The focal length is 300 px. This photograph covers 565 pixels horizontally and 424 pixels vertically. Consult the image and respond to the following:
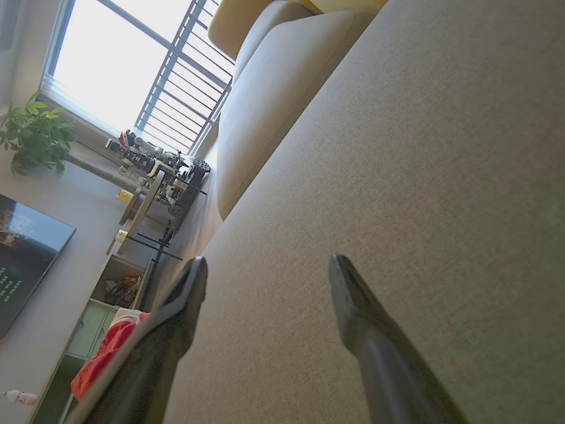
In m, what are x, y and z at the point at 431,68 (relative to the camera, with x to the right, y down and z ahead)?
(0.108, -0.103, 0.234)

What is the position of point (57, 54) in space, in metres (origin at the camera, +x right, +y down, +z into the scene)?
(-2.646, -1.861, 3.468)

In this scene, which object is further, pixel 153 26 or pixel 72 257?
pixel 153 26

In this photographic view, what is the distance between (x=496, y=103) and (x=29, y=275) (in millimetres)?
3055

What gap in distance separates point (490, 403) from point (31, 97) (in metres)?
4.742

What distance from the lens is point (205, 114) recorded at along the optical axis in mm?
4040

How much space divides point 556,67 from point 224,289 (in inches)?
12.68

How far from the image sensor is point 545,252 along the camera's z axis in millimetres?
127

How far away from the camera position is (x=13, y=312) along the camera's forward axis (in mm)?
1995

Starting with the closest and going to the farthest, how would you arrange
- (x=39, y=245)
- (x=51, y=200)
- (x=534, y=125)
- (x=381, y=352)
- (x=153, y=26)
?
(x=381, y=352) < (x=534, y=125) < (x=39, y=245) < (x=51, y=200) < (x=153, y=26)

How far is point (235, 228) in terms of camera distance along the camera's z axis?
0.415 m

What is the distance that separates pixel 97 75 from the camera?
3658 mm

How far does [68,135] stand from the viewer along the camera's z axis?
3212 millimetres

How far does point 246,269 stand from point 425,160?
0.665 ft

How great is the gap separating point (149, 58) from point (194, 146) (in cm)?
114.1

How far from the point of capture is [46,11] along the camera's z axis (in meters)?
3.055

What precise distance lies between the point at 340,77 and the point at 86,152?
13.248ft

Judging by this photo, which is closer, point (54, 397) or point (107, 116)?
point (54, 397)

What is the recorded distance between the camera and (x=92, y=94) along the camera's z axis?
12.297 ft

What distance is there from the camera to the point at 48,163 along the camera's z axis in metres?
3.141

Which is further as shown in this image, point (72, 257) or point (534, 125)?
point (72, 257)

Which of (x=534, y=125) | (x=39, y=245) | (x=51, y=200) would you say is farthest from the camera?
(x=51, y=200)

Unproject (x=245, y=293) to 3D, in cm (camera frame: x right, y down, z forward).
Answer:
(-3.8, 8.3, 30.1)
